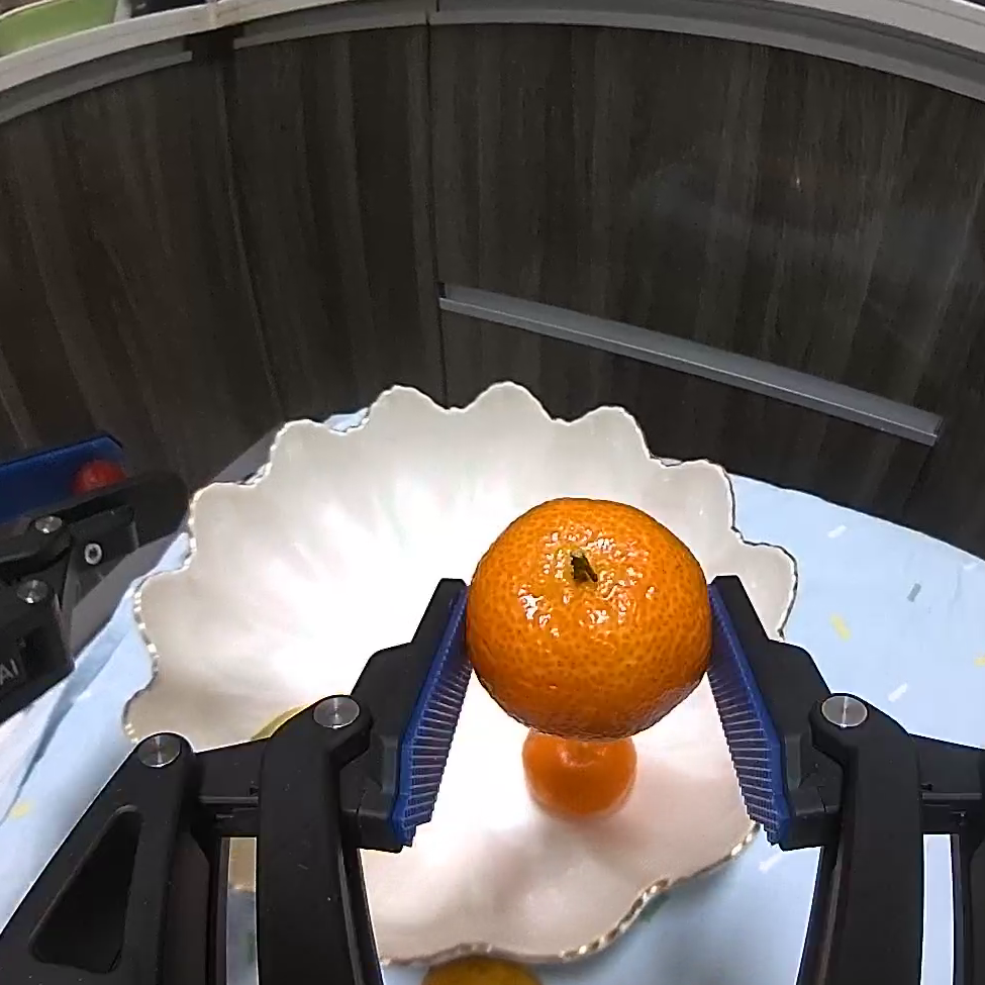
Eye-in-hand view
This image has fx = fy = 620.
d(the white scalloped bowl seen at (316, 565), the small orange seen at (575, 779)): 0.175 m
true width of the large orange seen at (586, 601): 0.042 m
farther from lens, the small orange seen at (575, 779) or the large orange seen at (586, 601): the small orange
